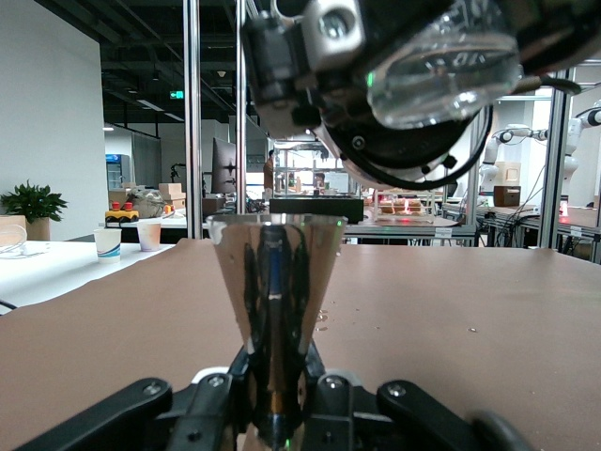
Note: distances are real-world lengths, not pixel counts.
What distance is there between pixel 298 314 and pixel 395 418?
42 mm

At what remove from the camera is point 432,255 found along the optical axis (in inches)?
41.01

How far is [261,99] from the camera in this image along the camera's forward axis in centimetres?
19.0

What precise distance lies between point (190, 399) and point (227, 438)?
27mm

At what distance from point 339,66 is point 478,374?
0.362 meters

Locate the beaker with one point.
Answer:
(440, 70)

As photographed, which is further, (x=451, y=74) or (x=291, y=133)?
(x=291, y=133)

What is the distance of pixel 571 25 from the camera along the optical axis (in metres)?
0.157

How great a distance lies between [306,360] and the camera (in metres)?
0.134

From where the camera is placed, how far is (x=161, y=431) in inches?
4.16

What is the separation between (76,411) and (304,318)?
308 millimetres

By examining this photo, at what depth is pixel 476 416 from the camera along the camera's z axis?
316 mm

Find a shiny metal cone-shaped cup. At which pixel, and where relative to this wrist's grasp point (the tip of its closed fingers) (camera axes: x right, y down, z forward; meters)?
[274,302], offset (0.001, -0.039, -0.048)

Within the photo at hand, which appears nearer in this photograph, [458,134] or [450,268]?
[458,134]

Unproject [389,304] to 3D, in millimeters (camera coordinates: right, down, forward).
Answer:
(144, 126, 610)

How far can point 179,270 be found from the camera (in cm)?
82.8

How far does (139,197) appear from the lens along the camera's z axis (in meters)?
2.002

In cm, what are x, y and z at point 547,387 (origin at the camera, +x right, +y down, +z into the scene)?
(24.5, 15.9, 36.2)

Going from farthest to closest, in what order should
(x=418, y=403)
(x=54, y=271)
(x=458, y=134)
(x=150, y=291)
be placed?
(x=54, y=271), (x=150, y=291), (x=458, y=134), (x=418, y=403)
